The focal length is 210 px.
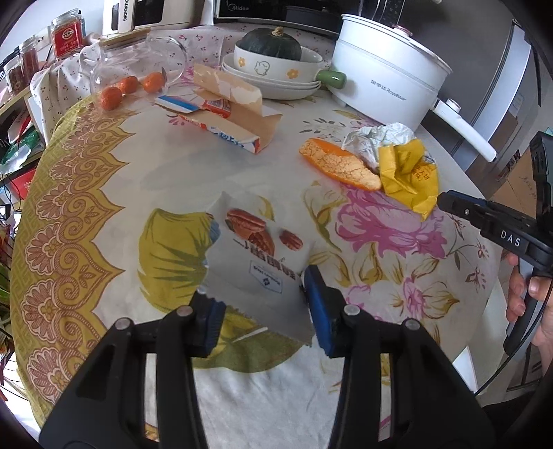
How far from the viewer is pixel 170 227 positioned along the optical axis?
15.4 centimetres

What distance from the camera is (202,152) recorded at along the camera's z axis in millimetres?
208

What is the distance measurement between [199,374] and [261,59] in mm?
350

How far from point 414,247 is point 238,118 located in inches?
9.56

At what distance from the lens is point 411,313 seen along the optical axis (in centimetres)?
13.9

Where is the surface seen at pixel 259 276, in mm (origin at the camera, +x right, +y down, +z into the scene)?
(-3, 25, 89)

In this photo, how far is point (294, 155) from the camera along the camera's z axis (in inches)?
8.91

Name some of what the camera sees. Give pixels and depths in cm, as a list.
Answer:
- table (138, 165): 18.6 cm
- orange peel (339, 165): 20.5 cm
- yellow wrapper (408, 176): 18.8 cm
- white nut packet (255, 255): 9.7 cm

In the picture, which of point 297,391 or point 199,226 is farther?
point 199,226

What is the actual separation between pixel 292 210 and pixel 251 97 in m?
0.116

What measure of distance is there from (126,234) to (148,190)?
0.047 m

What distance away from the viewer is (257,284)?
0.086m

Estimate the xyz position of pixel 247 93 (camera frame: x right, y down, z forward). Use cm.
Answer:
(-1.9, -12.1, 18.0)

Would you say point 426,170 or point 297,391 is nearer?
point 297,391

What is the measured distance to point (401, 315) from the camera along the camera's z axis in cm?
13.7

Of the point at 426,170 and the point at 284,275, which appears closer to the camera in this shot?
the point at 284,275

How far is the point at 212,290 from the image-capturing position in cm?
7.3

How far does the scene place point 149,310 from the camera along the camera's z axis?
11.6 cm
